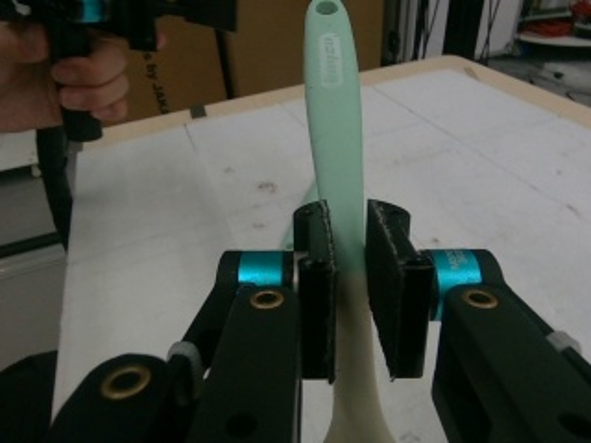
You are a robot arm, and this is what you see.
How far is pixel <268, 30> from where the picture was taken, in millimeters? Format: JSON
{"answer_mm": 1712}
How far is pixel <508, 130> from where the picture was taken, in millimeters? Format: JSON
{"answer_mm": 416}
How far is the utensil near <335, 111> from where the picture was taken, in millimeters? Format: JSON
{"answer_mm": 113}
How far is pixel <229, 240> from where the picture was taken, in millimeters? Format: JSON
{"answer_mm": 313}
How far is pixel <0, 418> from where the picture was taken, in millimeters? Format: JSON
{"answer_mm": 353}
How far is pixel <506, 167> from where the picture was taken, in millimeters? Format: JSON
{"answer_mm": 363}
